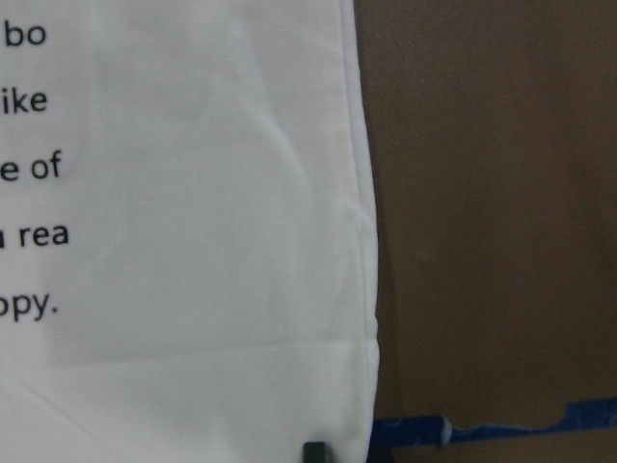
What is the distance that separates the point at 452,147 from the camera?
15.0 cm

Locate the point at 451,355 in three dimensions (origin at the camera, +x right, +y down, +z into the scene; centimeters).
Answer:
(4.8, 4.2, 15.1)

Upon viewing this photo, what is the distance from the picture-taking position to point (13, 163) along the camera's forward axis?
150 millimetres

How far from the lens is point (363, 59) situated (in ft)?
0.491

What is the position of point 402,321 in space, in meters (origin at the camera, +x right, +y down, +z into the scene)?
(0.031, 0.031, 0.151)

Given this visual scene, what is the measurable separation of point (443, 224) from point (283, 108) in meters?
0.066

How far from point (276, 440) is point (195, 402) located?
3.0 cm

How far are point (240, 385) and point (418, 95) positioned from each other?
0.375 feet

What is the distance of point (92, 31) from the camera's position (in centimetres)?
14.9

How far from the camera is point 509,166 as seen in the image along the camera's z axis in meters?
0.150

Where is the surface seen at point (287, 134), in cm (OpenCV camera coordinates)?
(-0.7, -3.2, 14.8)

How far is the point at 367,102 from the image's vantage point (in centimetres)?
15.0

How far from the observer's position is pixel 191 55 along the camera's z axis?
5.84 inches

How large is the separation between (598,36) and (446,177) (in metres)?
0.069

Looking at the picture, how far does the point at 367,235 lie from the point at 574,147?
0.247 ft

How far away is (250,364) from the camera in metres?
0.150

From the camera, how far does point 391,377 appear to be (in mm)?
151

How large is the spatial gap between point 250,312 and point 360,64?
0.298ft
